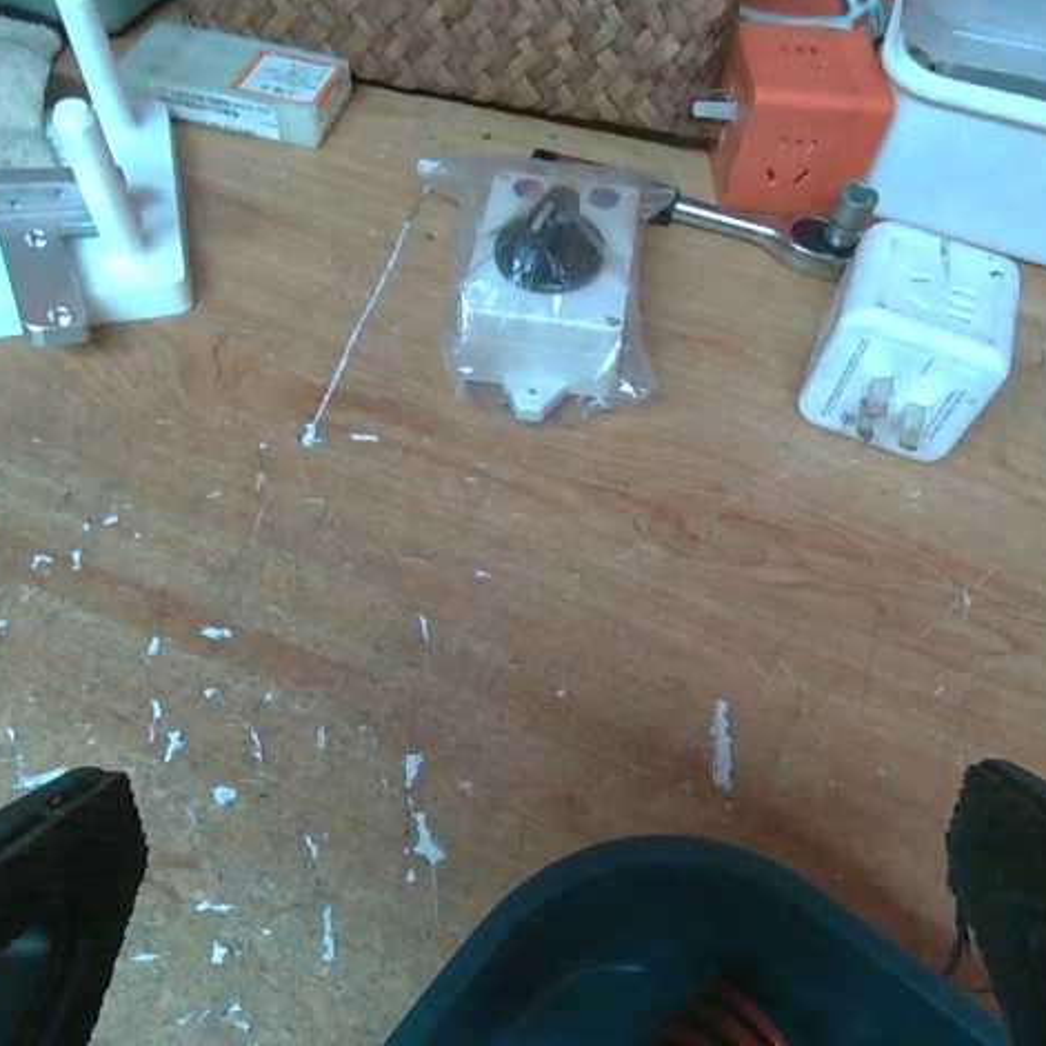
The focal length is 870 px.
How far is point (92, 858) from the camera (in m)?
0.09
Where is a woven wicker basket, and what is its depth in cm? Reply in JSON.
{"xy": [616, 52], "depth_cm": 37.3}
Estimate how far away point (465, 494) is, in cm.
29.6
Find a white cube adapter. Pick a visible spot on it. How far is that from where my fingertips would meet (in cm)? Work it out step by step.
Where the fingertips would meet: at (544, 806), depth ≈ 9.6 cm
White cube adapter: at (911, 358), depth ≈ 28.4 cm
Ahead = object depth − fingertip depth = 28.4 − 9.6 = 18.8 cm
Right of the fingertips ≈ 12.3 cm
Down from the fingertips ≈ -8.3 cm
Total distance = √(ahead² + right² + down²) = √(18.8² + 12.3² + (-8.3)²) = 24.0 cm
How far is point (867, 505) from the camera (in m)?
0.31
